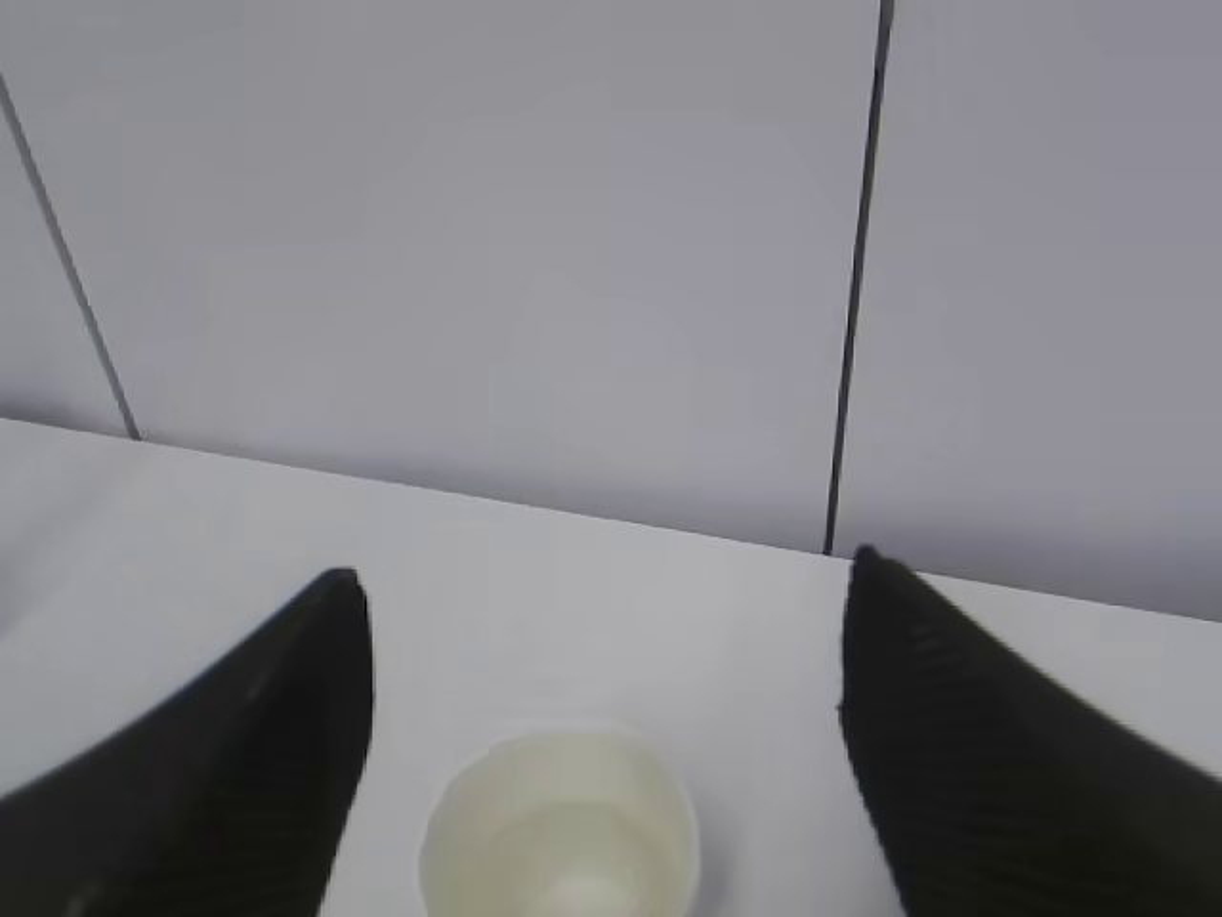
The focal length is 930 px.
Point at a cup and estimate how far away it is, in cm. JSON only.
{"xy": [558, 831], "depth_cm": 29.9}
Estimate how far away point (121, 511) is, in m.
0.499
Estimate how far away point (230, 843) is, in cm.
7.5
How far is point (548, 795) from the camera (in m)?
0.284
